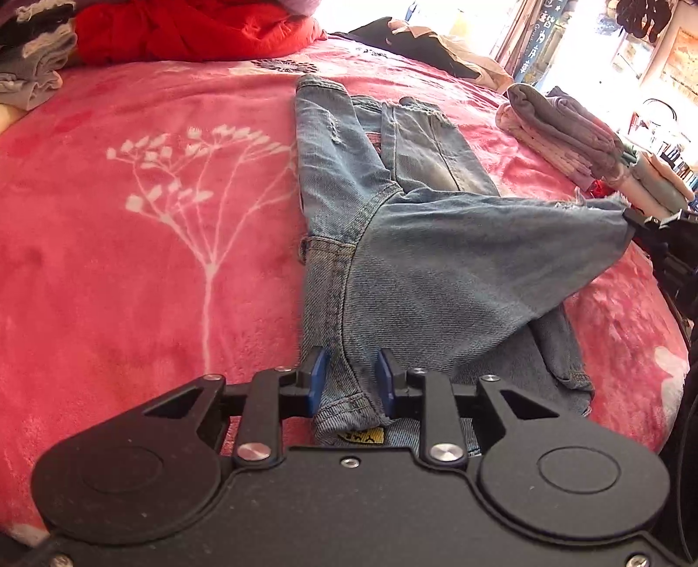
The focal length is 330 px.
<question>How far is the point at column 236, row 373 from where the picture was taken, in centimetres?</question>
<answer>13.7 centimetres.</answer>
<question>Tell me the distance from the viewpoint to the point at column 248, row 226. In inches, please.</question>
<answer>That's 7.6 inches.</answer>
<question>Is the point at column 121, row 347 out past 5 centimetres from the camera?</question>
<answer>yes</answer>
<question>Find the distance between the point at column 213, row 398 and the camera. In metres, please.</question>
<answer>It's roughly 0.078 metres from the lens.</answer>
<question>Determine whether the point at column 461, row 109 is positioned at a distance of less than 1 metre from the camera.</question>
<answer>yes</answer>
